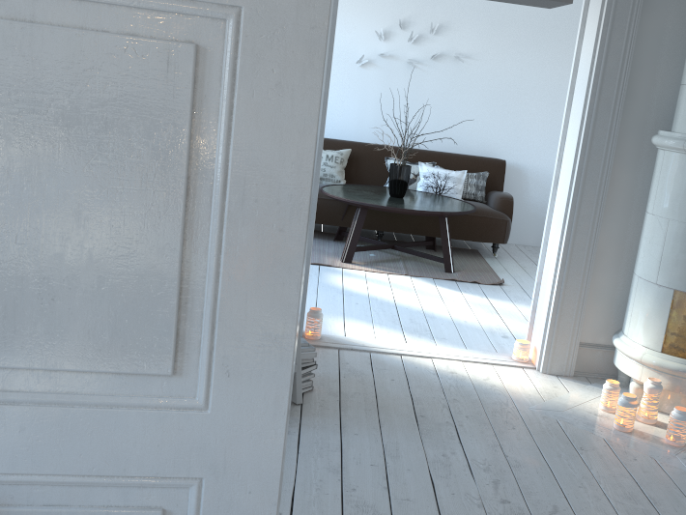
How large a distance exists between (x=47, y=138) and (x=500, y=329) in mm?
4421

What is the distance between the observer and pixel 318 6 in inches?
48.2

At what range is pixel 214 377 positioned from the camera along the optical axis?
51.9 inches

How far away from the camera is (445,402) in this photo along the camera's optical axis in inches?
156

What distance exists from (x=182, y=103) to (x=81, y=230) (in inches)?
9.1

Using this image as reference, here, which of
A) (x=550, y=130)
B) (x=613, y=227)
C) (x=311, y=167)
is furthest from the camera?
(x=550, y=130)

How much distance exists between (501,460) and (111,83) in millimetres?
2613

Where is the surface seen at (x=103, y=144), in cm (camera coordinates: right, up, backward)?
(-33, 16, -122)

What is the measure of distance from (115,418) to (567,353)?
3593mm

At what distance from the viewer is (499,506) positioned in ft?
9.88

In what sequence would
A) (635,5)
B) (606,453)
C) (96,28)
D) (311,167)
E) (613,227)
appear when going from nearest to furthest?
(96,28) < (311,167) < (606,453) < (635,5) < (613,227)

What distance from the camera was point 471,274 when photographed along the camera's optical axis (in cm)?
683

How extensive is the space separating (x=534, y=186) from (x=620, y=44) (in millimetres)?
4248

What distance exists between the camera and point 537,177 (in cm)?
840

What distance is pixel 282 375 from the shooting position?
1.34 meters

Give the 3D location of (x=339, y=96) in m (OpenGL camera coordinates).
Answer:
(-0.03, 1.53, -8.22)

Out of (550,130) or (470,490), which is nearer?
(470,490)

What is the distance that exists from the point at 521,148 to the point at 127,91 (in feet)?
24.5

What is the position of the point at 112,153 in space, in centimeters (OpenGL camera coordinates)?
(-32, 15, -122)

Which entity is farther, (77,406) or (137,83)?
(77,406)

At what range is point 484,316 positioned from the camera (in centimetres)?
561

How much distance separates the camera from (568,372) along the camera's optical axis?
4563 millimetres
